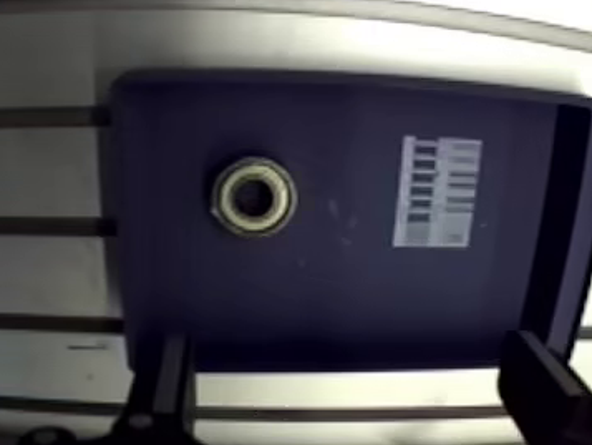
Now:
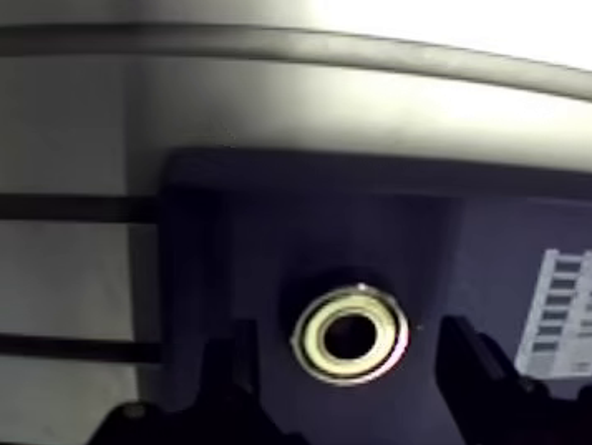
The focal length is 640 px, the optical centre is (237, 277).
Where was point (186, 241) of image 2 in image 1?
[134, 126]
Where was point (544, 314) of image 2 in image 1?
[413, 190]
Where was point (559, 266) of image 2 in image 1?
[418, 150]
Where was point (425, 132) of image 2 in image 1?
[303, 52]
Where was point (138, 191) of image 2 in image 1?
[102, 101]
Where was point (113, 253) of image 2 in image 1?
[86, 150]
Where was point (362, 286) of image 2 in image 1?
[260, 158]
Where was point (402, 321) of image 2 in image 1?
[291, 185]
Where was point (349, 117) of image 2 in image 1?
[248, 44]
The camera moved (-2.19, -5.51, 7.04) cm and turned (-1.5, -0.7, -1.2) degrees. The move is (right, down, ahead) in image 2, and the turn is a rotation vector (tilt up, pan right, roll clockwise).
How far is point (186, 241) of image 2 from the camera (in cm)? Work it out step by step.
Same point in image 1: (134, 126)
Lens distortion: small
With the camera's turn undone = (134, 126) rotated by (1.5, 0.7, 1.2) degrees = (145, 106)
Parallax in y = 106 - 241 = -135 px
Pixels from centre = 106 - 277 = -171 px
Depth = (focal length · move down - pixels from centre · move ahead) / parallax = (640 · (-5.51) - (-171) · 7.04) / (-135) = (-3526.4 - (-1203.84)) / (-135) = -2322.56 / (-135) = 17.2 cm
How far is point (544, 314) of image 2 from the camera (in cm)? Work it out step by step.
Same point in image 1: (413, 190)
Lens distortion: too large to triangulate
Estimated depth ≈ 19.4 cm
